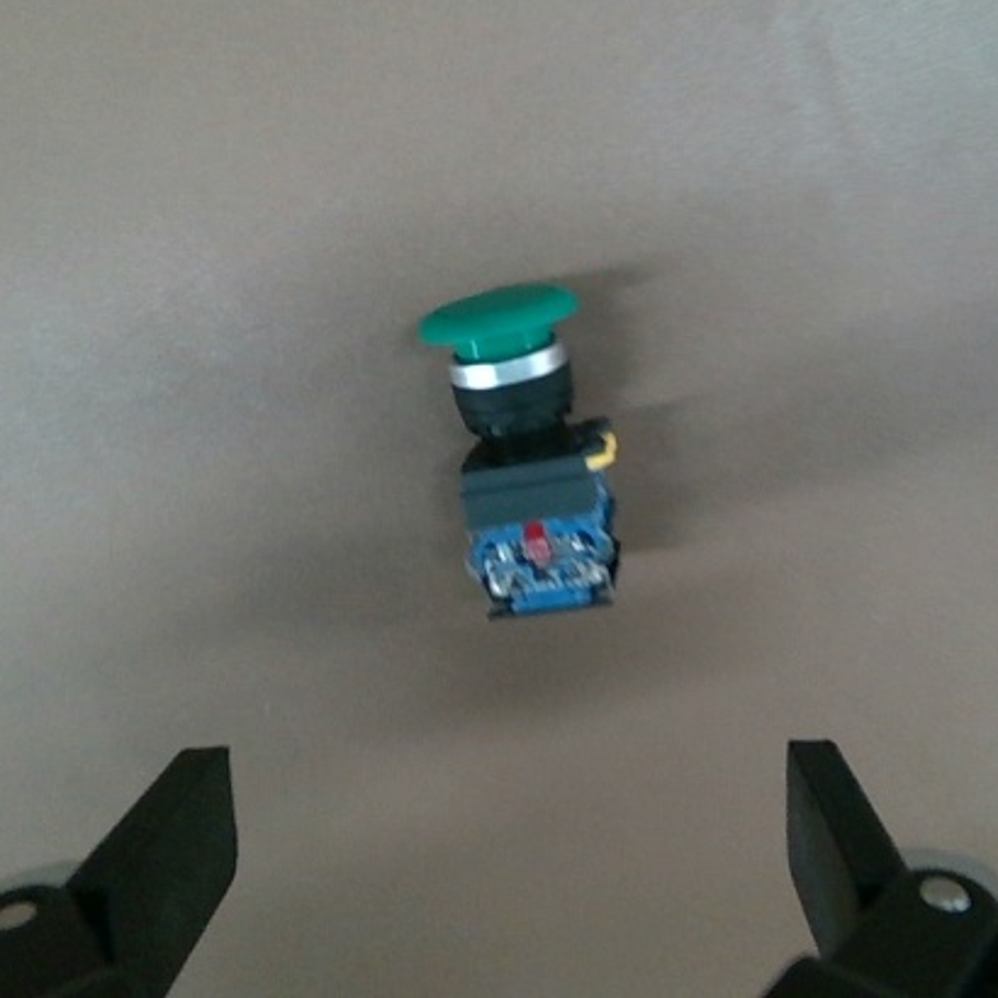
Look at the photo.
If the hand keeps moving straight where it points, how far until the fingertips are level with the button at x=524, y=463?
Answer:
6.5 cm
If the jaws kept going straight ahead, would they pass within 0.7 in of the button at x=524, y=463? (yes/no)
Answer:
No
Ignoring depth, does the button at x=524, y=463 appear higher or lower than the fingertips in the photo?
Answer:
Higher
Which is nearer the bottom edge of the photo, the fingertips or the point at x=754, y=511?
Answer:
The fingertips
